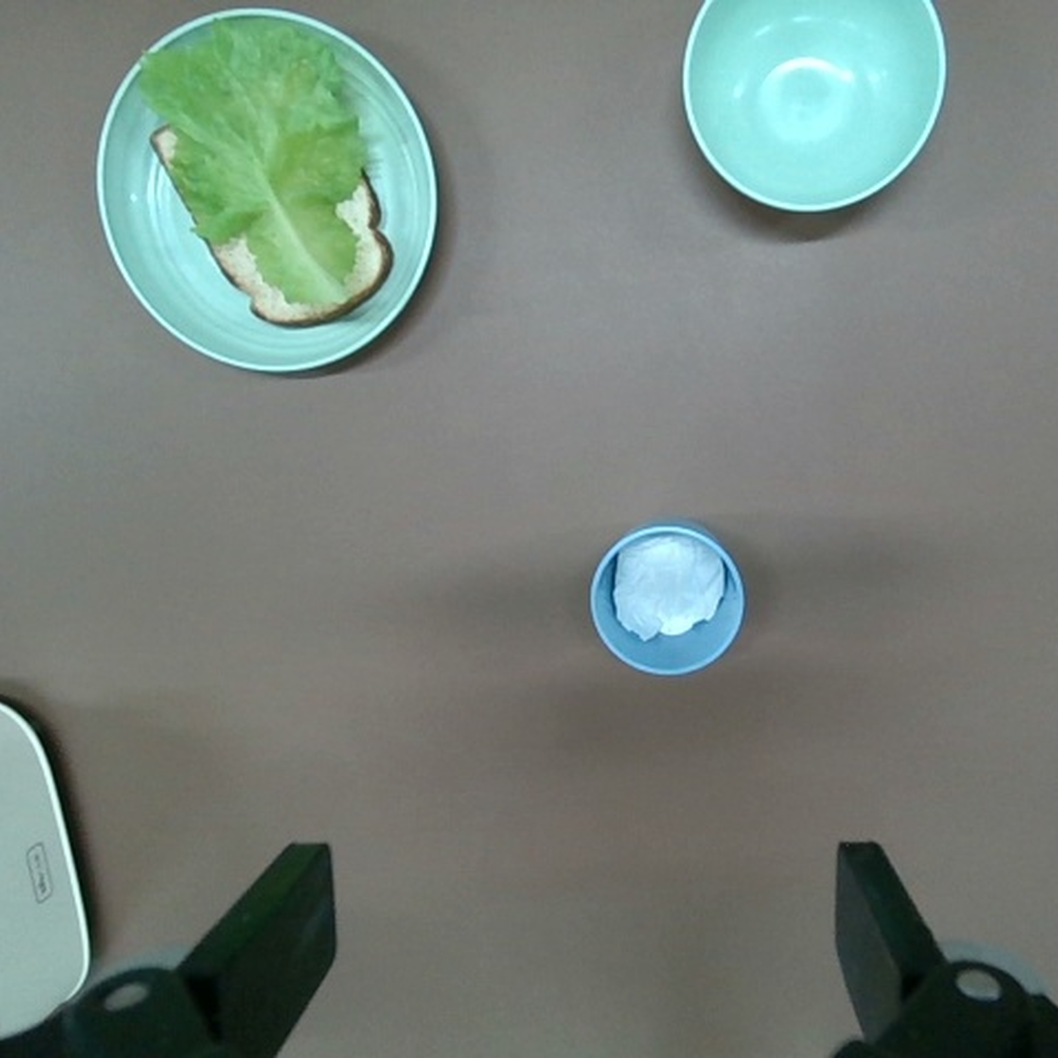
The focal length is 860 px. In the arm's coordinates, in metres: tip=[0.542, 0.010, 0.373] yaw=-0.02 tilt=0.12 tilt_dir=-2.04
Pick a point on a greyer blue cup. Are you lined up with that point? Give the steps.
Greyer blue cup: at (666, 655)
Going straight down, the gripper lands at: (656, 520)
Offset right in the picture ≈ 0.005 m
Offset up in the picture ≈ -0.070 m
Picture right, in the arm's axes = (cos(yaw), sin(yaw)) = (cos(-0.02), sin(-0.02)) = (1.000, -0.020)
Picture up, in the arm's axes = (-sin(yaw), cos(yaw)) = (0.020, 1.000)
Move = offset right × picture right + offset up × picture up = 0.005 × (1.000, -0.020) + (-0.070) × (0.020, 1.000) = (0.004, -0.070) m
Target = tip + move = (0.542, 0.010) + (0.004, -0.070) = (0.546, -0.060) m
Length of the move = √(0.004² + (-0.070)²) = 0.070 m
Lined up (within 0.02 m)? 0.070 ≥ 0.02, so no
